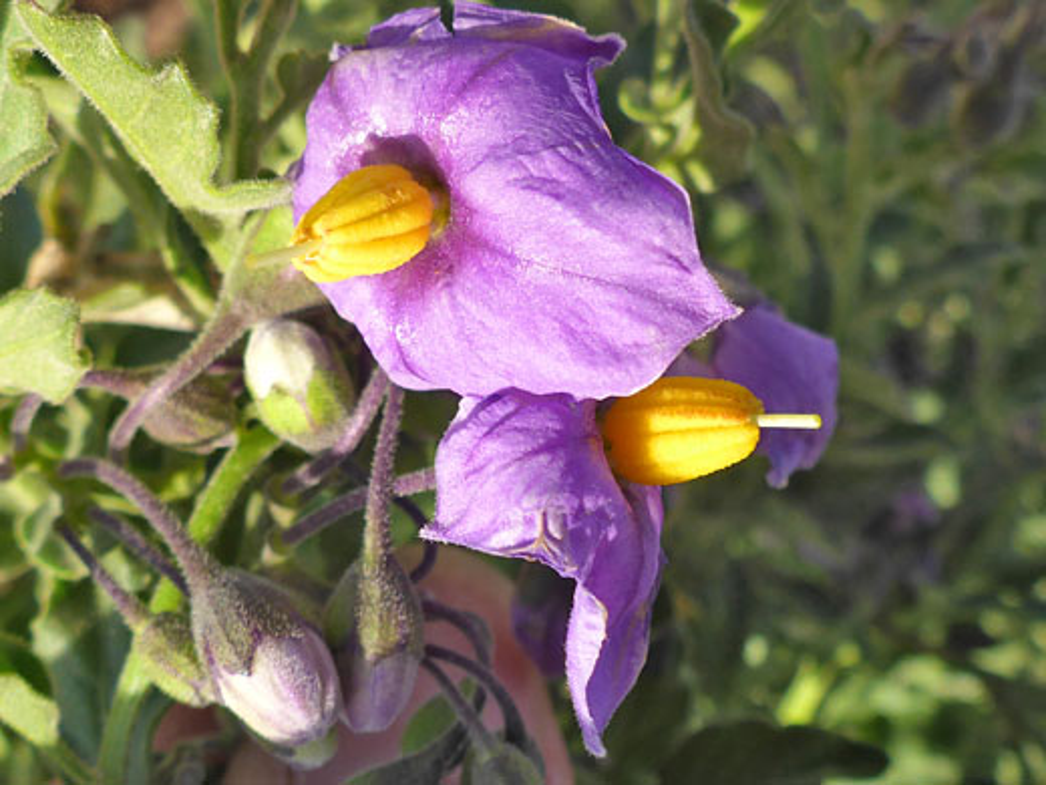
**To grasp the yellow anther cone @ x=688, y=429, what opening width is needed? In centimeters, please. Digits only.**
0.6

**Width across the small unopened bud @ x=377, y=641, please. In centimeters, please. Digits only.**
0.6

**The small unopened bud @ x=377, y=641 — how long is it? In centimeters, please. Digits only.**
1.1

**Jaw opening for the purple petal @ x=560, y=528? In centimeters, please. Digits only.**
1.3

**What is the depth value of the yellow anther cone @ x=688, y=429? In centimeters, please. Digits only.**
11.3

